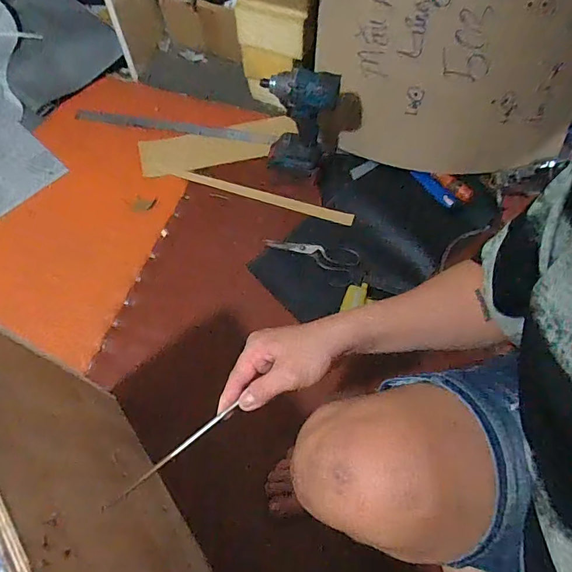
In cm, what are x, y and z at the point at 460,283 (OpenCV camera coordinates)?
(19.9, -0.3, 49.8)

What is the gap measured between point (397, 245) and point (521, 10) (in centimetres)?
54.5

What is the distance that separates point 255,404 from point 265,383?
0.03 meters

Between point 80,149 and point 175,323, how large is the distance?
1.631ft

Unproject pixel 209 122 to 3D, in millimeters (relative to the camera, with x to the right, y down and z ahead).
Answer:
(-190, -404, 1081)

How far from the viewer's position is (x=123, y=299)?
2.877ft

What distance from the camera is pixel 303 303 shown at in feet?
2.96

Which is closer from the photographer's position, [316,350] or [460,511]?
[460,511]

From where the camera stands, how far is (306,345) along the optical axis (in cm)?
44.1

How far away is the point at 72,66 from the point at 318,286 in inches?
34.41

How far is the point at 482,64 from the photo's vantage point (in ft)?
3.08

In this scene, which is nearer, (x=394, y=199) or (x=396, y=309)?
(x=396, y=309)

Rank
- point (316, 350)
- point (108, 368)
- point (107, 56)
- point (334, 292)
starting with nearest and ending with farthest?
1. point (316, 350)
2. point (108, 368)
3. point (334, 292)
4. point (107, 56)

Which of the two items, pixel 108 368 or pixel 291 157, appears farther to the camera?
pixel 291 157

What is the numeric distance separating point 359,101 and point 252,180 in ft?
0.95

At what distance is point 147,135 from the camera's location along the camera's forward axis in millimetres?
1049

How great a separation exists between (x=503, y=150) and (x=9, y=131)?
1.16 metres

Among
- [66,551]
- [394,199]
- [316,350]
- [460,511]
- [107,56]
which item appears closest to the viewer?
[66,551]

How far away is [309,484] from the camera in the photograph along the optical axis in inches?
14.17

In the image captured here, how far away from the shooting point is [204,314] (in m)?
0.87

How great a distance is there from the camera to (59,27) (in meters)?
1.08

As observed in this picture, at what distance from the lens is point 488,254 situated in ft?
1.56

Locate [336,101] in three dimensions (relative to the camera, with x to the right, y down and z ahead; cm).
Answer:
(10.7, -39.1, 92.7)
